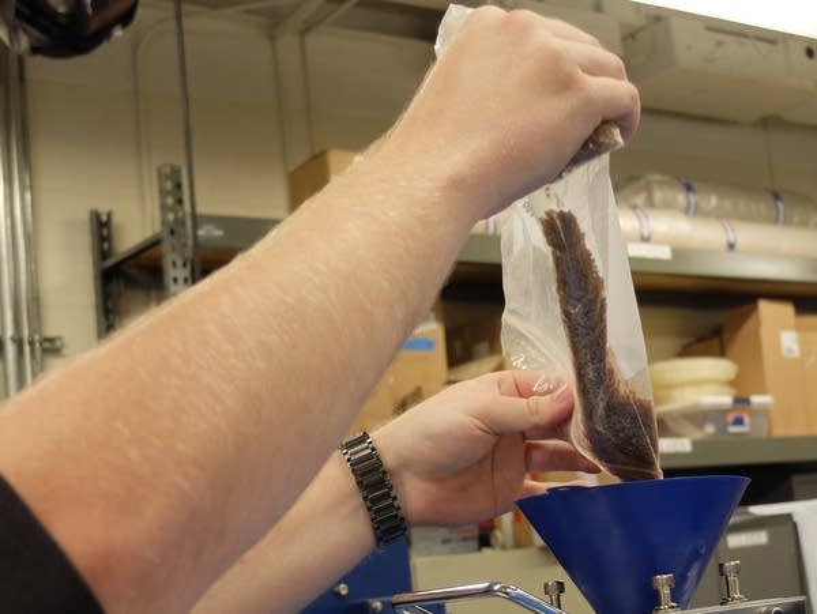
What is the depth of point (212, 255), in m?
2.377
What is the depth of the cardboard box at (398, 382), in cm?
235.7
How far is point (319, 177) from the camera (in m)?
2.526
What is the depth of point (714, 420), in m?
2.748
